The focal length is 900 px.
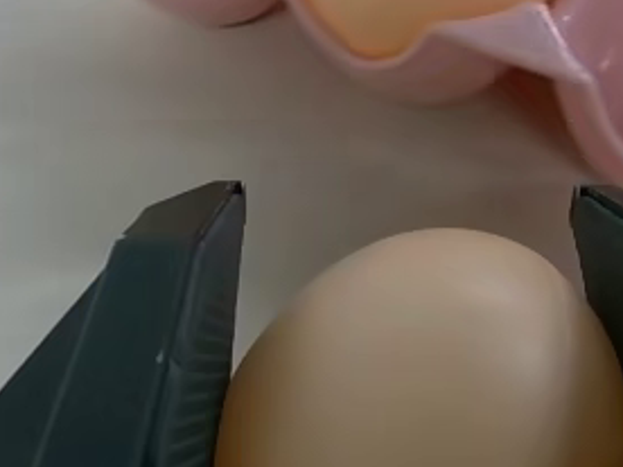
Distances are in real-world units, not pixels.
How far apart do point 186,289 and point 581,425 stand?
0.115 ft

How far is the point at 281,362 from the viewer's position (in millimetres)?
82

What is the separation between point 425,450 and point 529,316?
1.6cm

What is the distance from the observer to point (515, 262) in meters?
0.085

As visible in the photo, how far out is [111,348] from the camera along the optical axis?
6.8 cm

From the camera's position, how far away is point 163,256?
7.7 centimetres

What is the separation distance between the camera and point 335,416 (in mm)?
75

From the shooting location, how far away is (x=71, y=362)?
68 millimetres

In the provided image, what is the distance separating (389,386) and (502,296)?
14 millimetres

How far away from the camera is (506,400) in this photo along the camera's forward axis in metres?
0.074

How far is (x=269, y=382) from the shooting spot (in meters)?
0.081

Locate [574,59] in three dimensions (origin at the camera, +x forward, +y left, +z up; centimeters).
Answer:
(11.4, -3.4, 2.3)

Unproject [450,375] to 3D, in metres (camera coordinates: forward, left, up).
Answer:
(0.075, -0.012, -0.012)

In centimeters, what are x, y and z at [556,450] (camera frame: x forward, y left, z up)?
(7.4, -2.0, -1.8)

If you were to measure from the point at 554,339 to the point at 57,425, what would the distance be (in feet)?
0.138

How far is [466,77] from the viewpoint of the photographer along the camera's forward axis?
133mm
